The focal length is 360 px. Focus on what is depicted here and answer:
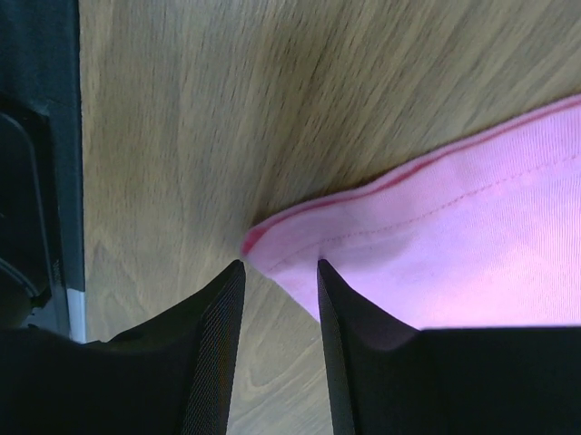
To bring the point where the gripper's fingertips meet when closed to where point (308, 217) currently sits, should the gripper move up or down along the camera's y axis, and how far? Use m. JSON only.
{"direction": "up", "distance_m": 0.020}

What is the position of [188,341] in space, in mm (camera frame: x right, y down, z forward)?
(-21, 24, 71)

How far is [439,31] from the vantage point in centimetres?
8.7

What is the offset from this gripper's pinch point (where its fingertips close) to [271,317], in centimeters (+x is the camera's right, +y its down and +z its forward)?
(-0.5, 3.2, 3.8)

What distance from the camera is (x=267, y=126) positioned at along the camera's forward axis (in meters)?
0.112

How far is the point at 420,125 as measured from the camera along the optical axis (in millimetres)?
105

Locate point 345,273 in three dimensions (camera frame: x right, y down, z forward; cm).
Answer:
(2.3, 2.3, 15.4)

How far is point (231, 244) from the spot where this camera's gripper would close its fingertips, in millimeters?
23

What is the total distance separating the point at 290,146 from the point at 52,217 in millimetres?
117

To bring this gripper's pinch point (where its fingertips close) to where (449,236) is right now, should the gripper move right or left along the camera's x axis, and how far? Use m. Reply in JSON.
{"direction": "right", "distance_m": 0.063}

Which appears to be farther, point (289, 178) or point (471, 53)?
point (289, 178)

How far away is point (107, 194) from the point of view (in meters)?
0.141

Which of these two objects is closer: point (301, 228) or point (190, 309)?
point (190, 309)

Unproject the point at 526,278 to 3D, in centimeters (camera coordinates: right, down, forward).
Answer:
(9.4, 2.3, 14.2)

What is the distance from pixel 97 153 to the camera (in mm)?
127

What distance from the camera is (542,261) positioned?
5.31 inches

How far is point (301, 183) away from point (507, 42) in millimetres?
70

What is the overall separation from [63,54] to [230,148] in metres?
0.055

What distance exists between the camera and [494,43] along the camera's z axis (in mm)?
88

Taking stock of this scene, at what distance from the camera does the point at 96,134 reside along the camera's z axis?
122 mm

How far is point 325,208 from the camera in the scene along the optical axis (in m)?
0.130

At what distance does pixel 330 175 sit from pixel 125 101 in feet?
0.228

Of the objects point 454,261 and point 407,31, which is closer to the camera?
point 407,31

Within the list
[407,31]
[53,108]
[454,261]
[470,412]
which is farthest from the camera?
[454,261]

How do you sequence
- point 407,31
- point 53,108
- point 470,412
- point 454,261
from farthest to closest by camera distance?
1. point 454,261
2. point 53,108
3. point 407,31
4. point 470,412

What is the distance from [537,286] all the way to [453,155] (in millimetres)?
78
